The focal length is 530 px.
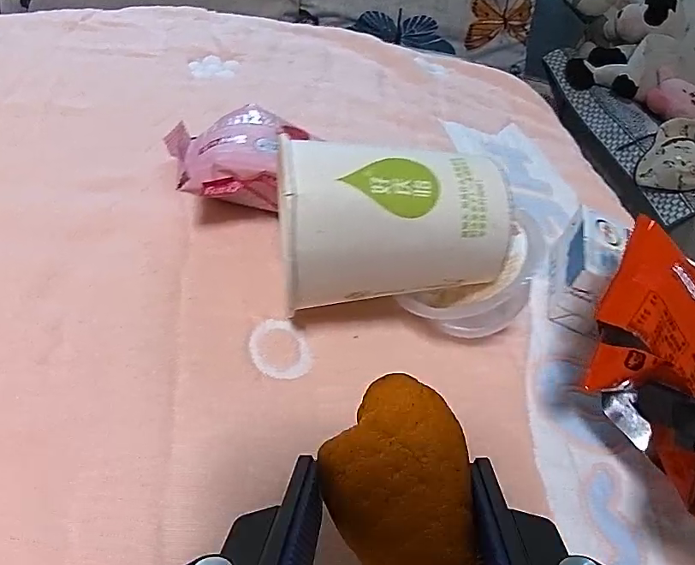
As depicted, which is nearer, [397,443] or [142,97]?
[397,443]

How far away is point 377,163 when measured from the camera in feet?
0.585

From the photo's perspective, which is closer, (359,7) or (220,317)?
(220,317)

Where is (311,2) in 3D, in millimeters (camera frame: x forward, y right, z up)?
(998, -85, 592)

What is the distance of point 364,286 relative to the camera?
0.599ft

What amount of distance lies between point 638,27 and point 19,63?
1312mm

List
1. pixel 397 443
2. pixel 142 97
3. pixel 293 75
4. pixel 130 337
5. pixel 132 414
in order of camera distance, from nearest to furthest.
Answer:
pixel 397 443 < pixel 132 414 < pixel 130 337 < pixel 142 97 < pixel 293 75

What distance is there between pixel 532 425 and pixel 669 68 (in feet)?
4.147

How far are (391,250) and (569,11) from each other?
1387 mm

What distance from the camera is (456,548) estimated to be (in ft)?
0.315

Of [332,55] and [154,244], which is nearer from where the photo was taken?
[154,244]

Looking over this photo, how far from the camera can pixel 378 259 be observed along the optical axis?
0.578 feet

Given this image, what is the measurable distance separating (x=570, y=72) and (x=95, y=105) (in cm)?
124.7

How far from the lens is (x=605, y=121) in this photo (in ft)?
3.680

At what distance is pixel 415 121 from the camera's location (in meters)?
0.387

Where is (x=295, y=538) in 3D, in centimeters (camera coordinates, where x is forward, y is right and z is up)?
(8.5, -1.0, -4.5)

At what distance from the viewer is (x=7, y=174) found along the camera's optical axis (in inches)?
9.60

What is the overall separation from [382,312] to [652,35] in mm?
1266

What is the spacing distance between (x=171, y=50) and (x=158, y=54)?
0.014 meters

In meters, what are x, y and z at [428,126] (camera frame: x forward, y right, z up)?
(0.388, 0.060, 0.120)

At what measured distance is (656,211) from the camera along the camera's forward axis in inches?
36.85

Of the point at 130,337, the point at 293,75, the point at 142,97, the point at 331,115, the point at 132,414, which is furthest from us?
the point at 293,75

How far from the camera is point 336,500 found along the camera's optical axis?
0.107 m
